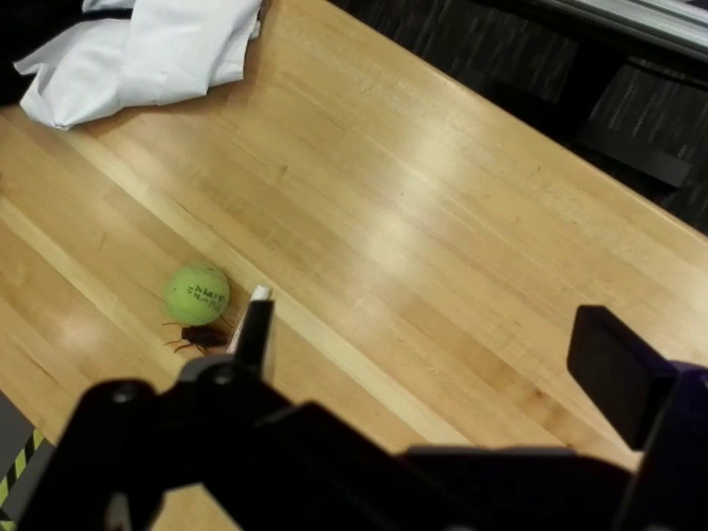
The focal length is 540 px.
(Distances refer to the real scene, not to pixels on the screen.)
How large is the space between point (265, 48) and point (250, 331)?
48.4 cm

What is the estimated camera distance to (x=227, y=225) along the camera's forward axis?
565mm

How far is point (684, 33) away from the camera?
0.436 metres

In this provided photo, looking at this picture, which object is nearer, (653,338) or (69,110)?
(653,338)

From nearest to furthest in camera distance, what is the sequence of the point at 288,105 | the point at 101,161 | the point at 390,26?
the point at 288,105 → the point at 101,161 → the point at 390,26

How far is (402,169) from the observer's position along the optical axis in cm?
51.7

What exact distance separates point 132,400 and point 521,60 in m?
1.495

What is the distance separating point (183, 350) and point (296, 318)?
138 mm

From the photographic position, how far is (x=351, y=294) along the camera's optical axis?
0.532 m

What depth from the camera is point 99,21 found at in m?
0.571

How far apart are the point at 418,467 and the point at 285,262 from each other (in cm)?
47.4

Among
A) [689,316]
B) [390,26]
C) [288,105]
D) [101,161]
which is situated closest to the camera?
[689,316]

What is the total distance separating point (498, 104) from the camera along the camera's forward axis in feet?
4.586

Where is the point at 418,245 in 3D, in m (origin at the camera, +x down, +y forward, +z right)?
(-0.019, 0.515, 0.061)

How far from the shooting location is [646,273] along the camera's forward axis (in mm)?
467

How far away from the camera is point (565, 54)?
1.379 m

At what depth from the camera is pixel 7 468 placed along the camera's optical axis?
1.857m

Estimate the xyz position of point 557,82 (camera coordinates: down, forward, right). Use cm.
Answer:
(-46.0, 138.4, 51.0)

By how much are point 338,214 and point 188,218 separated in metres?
0.170

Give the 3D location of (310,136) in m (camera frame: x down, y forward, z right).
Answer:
(-0.130, 0.539, -0.044)

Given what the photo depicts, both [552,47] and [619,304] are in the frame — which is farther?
[552,47]

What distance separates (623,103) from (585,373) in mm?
1407

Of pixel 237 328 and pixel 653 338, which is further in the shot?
pixel 237 328
